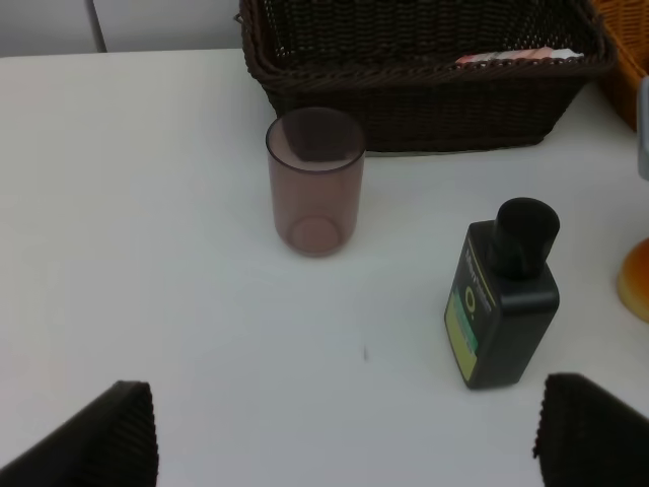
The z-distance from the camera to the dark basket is nineteen inches.
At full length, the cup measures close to four inches.
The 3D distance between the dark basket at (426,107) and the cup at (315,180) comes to six inches.
